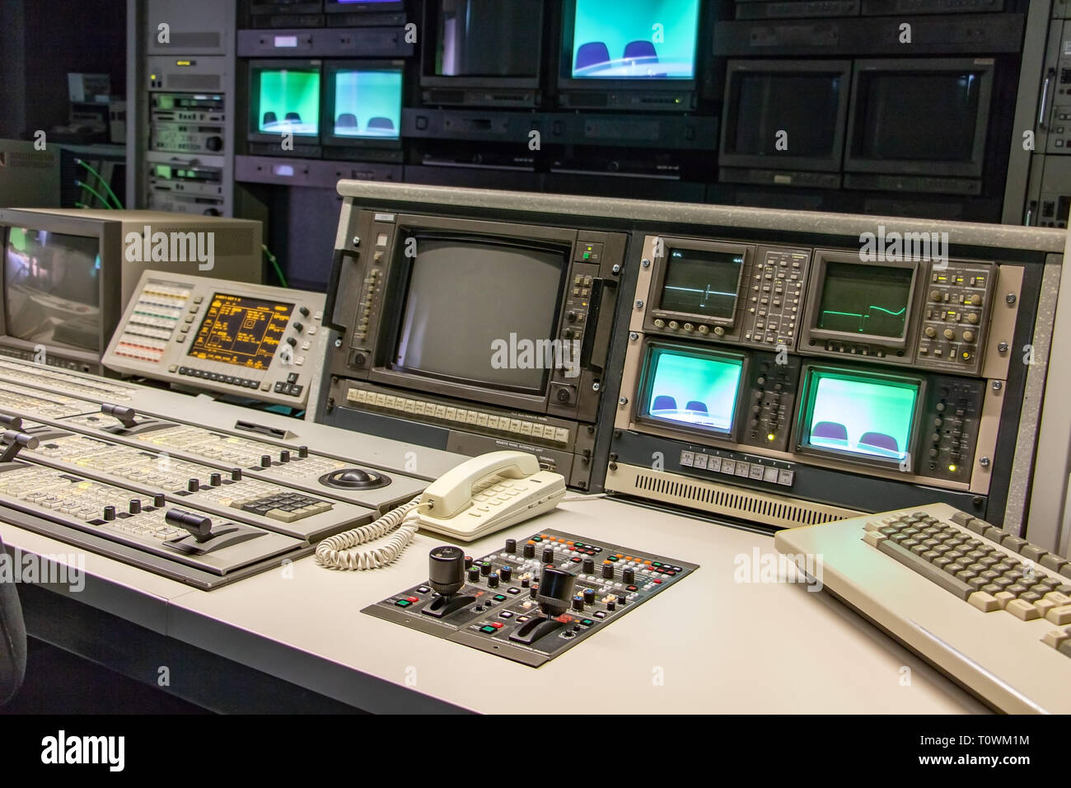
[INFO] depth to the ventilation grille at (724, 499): 1.80 m.
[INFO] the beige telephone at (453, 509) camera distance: 1.70 m.
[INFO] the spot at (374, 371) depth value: 2.07 m.
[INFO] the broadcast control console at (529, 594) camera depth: 1.52 m.
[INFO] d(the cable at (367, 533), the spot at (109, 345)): 1.00 m.
